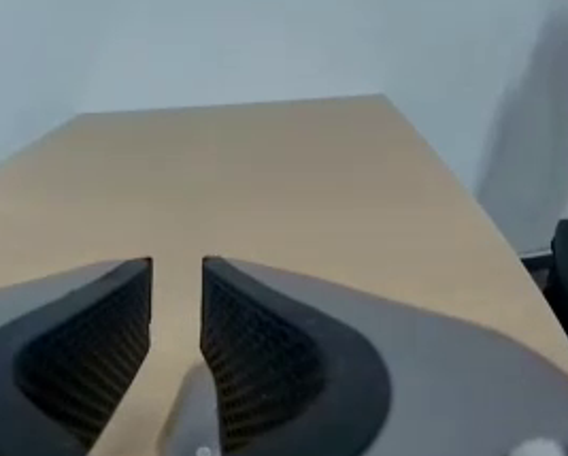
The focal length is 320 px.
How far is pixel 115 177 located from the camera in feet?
1.834

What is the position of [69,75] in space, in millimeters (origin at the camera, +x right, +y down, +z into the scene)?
(-674, -452, 789)

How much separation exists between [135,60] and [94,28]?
0.167m

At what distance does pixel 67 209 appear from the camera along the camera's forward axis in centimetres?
47.6

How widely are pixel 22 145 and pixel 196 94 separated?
2.539ft

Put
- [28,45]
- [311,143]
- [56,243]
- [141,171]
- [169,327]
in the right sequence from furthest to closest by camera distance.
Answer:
[28,45] → [311,143] → [141,171] → [56,243] → [169,327]

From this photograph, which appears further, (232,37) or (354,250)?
(232,37)

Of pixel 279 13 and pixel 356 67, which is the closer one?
pixel 279 13

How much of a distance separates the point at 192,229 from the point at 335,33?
2.104 feet

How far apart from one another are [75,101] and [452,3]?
3.855ft

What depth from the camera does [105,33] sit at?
28.10 inches

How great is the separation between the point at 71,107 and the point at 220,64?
0.546 m

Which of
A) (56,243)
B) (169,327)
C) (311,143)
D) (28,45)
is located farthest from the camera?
(28,45)

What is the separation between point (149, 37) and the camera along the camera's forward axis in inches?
28.83

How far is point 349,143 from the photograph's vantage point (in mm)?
640

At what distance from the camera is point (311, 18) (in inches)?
28.67

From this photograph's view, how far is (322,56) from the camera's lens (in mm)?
792

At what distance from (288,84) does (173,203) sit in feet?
1.718

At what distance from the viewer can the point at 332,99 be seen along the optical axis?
85.0cm

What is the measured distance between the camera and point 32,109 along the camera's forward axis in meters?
0.863

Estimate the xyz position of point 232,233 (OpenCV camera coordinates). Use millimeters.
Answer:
(-67, 9, 447)

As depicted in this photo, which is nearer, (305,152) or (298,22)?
(305,152)

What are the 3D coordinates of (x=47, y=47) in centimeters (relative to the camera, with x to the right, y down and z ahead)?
(-74.0, -53.5, 72.5)
